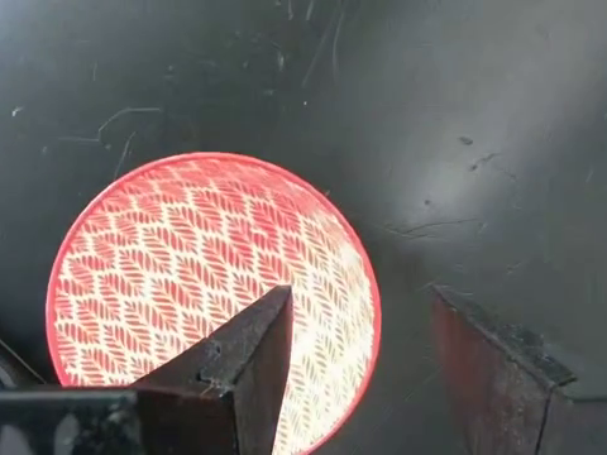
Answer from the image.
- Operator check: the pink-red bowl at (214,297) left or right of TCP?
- Left
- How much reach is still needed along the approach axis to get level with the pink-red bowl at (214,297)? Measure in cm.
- 7.0 cm
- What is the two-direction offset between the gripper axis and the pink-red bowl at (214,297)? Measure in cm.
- Left 6.1 cm / down 3.7 cm
